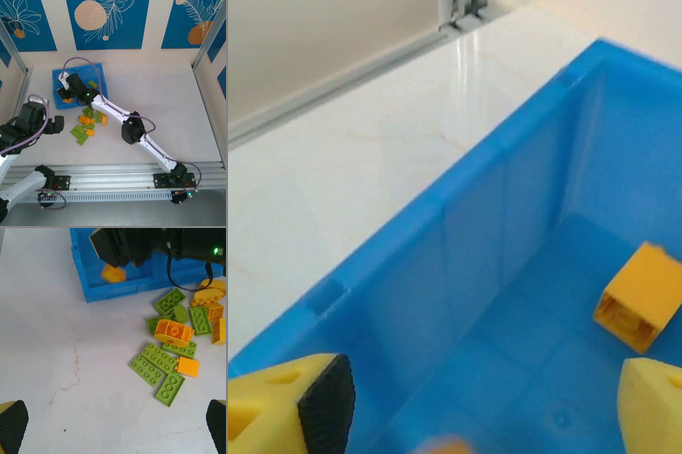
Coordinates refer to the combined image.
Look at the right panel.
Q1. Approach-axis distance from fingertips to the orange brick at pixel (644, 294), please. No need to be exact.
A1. 115 mm

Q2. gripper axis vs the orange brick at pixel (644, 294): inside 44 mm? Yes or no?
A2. No

